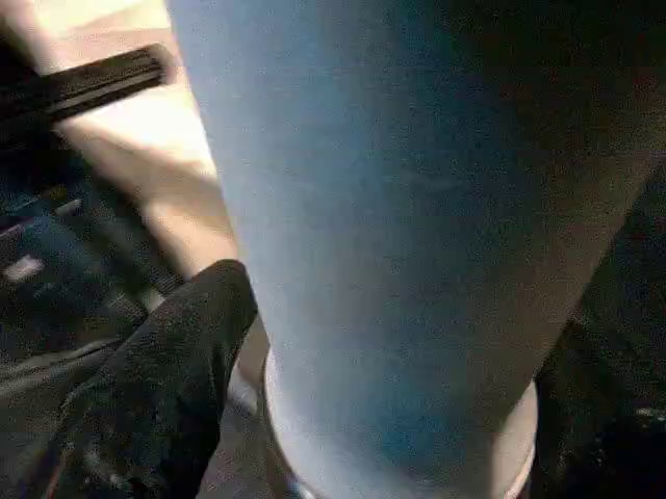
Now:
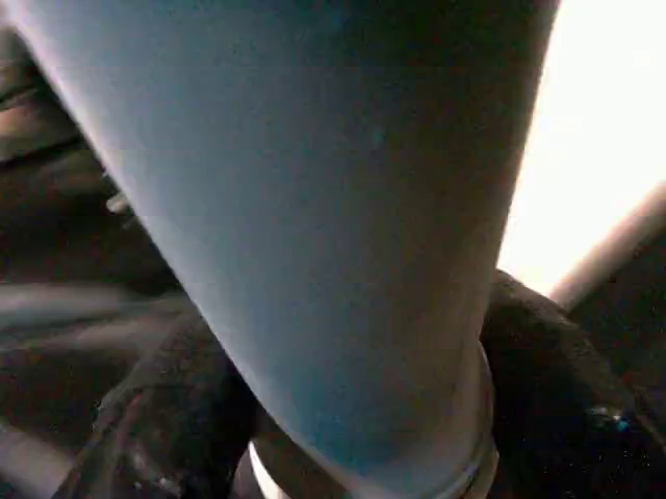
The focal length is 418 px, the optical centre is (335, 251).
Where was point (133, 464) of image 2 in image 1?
on the gripper
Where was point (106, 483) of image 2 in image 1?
on the gripper
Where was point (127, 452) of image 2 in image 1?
on the gripper
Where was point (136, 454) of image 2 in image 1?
on the gripper
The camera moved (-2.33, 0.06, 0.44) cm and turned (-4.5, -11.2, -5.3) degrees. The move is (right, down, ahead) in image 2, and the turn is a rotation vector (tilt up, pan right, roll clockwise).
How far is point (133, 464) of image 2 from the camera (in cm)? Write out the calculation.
Same point in image 1: it moves with the camera, so can't triangulate
Estimated depth ~ 5.7 cm
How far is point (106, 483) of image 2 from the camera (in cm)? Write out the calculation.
Same point in image 1: it moves with the camera, so can't triangulate
Estimated depth ~ 5.5 cm
